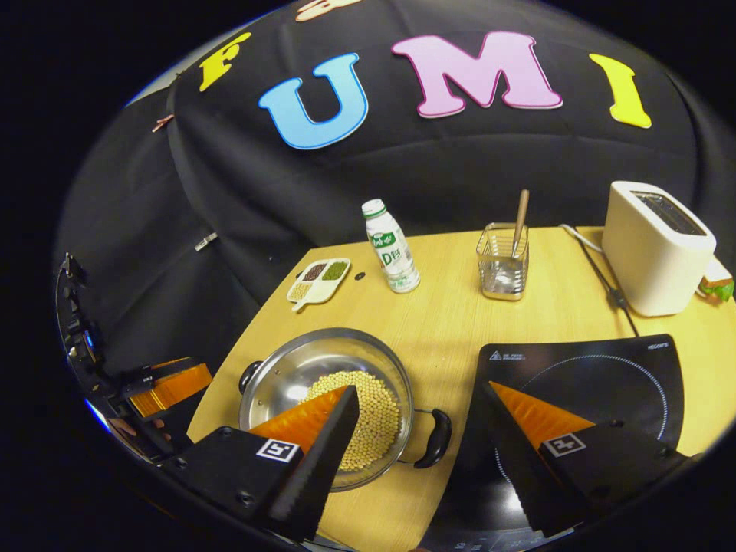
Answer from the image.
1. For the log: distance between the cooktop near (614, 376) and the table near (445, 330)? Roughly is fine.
272 mm
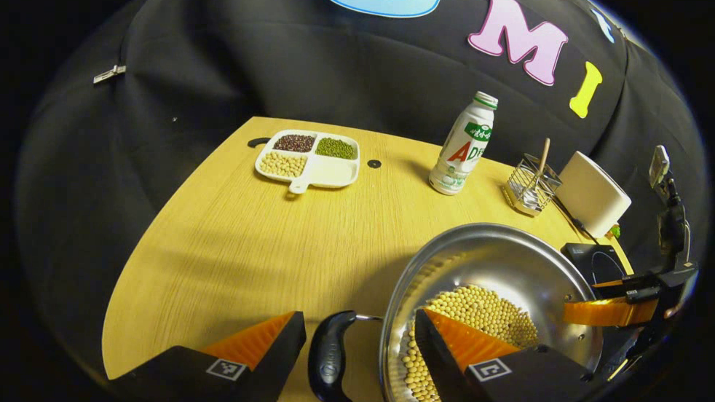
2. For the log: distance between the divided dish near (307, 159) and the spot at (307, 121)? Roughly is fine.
289 mm
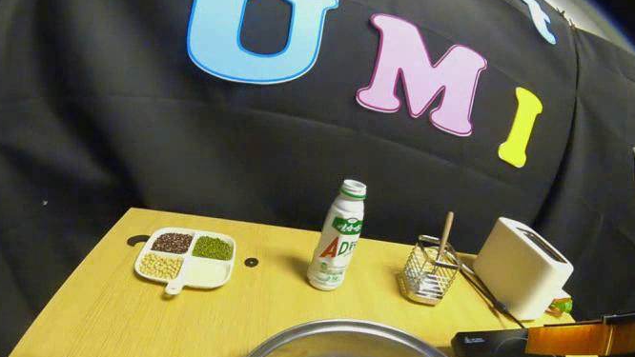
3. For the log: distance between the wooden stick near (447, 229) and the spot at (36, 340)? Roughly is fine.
714 mm
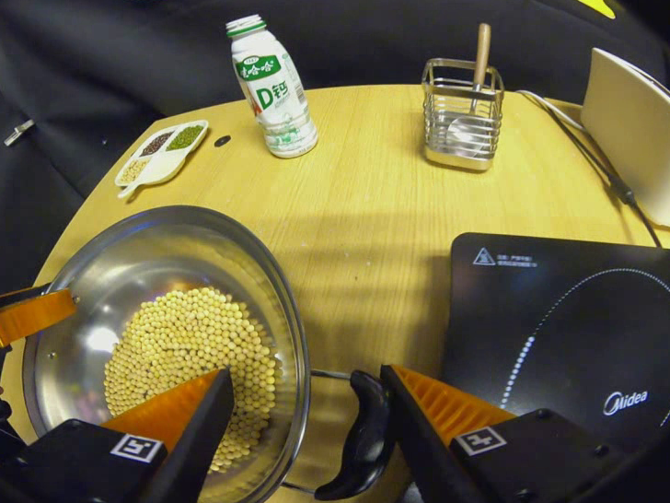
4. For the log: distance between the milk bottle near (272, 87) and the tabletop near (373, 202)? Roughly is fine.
180 mm
